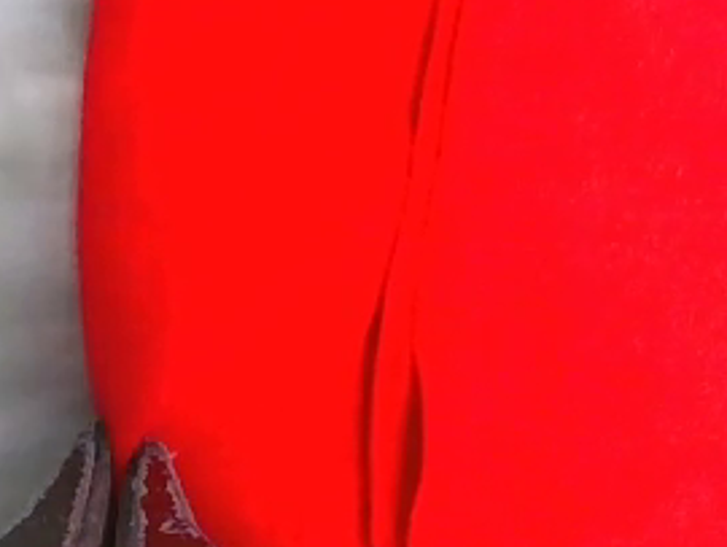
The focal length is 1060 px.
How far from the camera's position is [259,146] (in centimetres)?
15.3

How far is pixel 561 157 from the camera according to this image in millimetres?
186

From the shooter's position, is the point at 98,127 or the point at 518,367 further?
the point at 518,367

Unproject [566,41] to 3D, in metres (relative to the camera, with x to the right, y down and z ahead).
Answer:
(0.032, -0.038, 0.183)

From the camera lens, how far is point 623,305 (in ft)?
0.650

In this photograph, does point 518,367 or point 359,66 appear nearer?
point 359,66

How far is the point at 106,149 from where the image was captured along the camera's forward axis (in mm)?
140

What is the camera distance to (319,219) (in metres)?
0.160

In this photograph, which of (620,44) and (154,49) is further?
(620,44)

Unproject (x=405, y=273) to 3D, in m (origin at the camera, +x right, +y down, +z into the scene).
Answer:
(0.006, 0.000, 0.170)

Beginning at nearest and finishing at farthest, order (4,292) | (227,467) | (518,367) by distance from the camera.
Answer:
(4,292) → (227,467) → (518,367)

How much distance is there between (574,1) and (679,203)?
44 mm

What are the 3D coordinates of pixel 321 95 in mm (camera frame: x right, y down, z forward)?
(-7, -26, 158)

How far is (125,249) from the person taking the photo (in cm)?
14.2

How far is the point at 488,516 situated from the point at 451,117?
0.068 metres

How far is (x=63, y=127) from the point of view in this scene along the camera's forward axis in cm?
13.7

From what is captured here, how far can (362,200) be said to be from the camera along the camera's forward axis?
0.164 meters

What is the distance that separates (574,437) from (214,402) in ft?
0.238

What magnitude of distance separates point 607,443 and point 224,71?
0.327 feet

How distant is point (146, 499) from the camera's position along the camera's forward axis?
11.2cm

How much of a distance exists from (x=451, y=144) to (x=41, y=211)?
0.068m

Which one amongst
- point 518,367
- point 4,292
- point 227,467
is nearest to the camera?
point 4,292

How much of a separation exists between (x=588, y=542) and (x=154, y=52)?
0.387 feet
